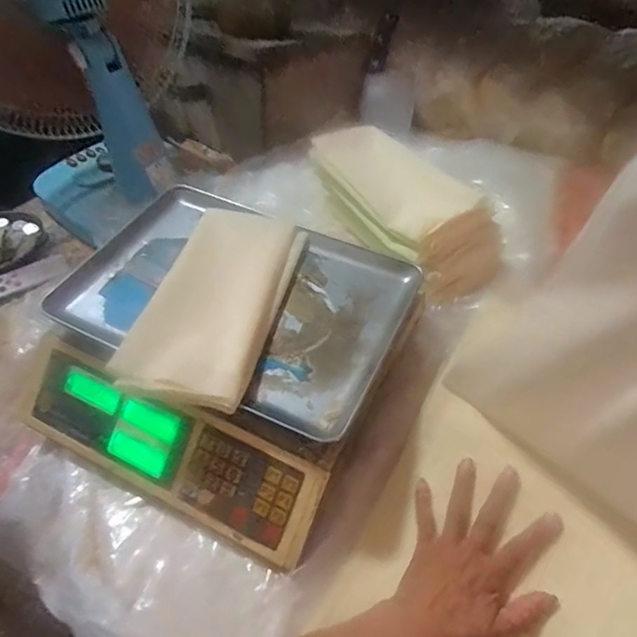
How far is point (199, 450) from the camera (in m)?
0.485
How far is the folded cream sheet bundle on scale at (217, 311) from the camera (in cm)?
51.3
